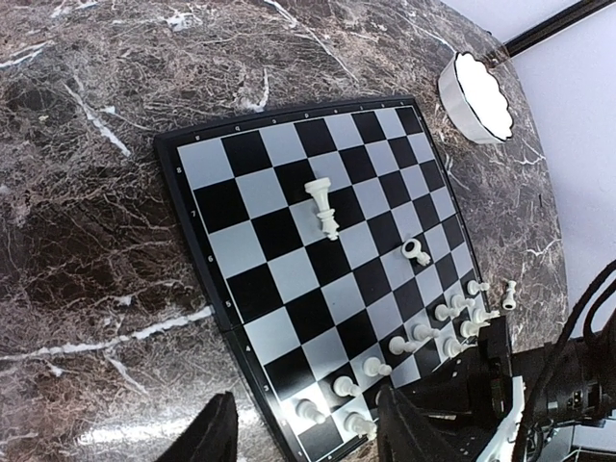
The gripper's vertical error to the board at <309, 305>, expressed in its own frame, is 6 centimeters down.
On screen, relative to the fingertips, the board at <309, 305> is higher.
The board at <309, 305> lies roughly 14 centimeters from the fingertips.
